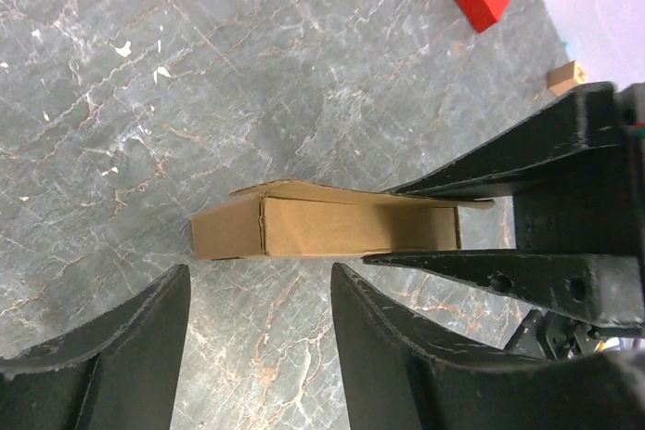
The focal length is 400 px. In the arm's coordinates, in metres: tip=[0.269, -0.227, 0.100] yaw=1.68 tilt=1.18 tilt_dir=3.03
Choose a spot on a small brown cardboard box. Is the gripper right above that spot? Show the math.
Small brown cardboard box: pixel (289, 217)
Where the gripper would land: (183, 291)
Error right in the picture ≈ 0.021 m
Error up in the picture ≈ 0.027 m
Picture right, in the arm's axes = (cos(yaw), sin(yaw)) = (cos(1.68), sin(1.68)) = (-0.109, 0.994)
Picture up, in the arm's axes = (-sin(yaw), cos(yaw)) = (-0.994, -0.109)
Move = error right × picture right + error up × picture up = 0.021 × (-0.109, 0.994) + 0.027 × (-0.994, -0.109) = (-0.029, 0.018) m
New position = tip + move = (0.269, -0.227) + (-0.029, 0.018) = (0.240, -0.209) m
Length of the move = √((-0.029)² + 0.018²) = 0.034 m
Lined up (within 0.02 m)? 0.034 ≥ 0.02, so no
